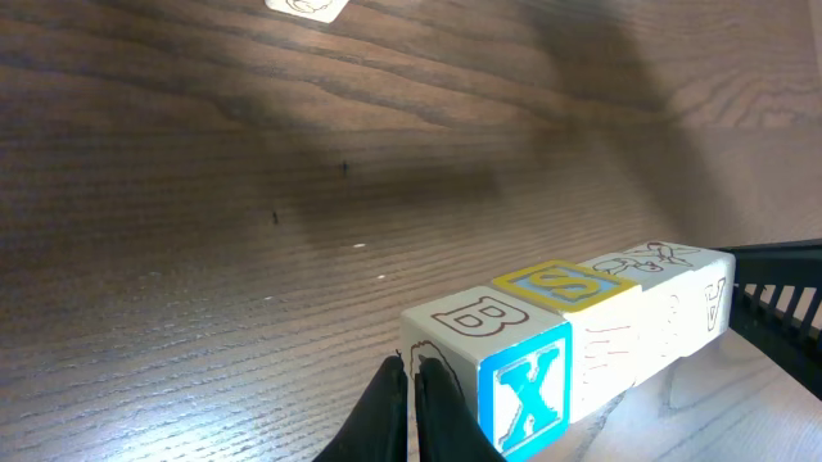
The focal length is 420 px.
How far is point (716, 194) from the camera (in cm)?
39.0
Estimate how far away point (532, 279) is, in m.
0.118
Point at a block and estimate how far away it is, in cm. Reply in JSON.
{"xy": [501, 342], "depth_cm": 8.7}
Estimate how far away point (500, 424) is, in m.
0.087
